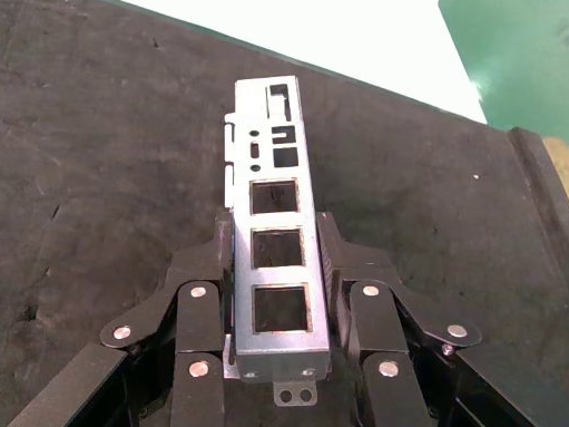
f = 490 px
farther from camera: the surface at (418, 290) or the surface at (144, 321)?
The surface at (418, 290).
What's the z-distance of the surface at (369, 226) from the camera? A rough figure will do.
24 cm.
Depth to the surface at (179, 40), please. A rough figure will do.
23 cm.
